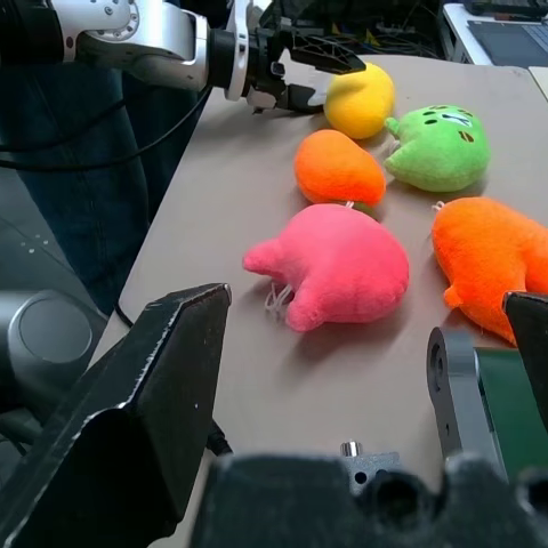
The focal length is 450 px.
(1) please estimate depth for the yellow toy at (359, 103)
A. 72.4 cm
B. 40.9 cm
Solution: B
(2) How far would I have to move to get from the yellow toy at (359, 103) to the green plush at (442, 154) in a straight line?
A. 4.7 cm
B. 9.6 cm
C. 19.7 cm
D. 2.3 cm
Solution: B
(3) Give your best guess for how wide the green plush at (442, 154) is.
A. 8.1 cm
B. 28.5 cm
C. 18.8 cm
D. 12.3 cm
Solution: A
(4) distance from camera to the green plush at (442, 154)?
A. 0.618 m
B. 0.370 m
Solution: B
